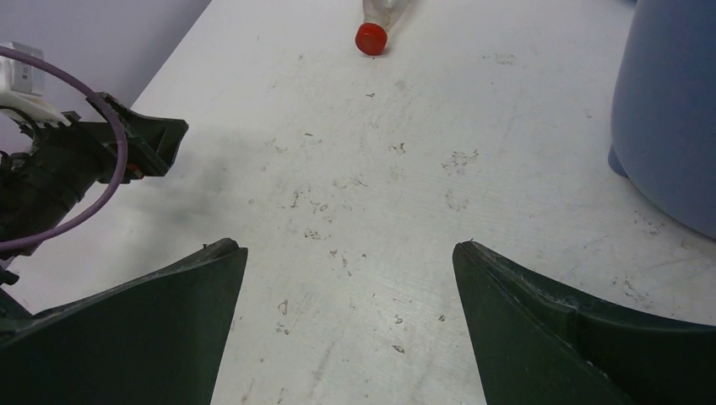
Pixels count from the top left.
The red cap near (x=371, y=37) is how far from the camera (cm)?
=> 46.6 centimetres
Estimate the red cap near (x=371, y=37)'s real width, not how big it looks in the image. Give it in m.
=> 0.040 metres
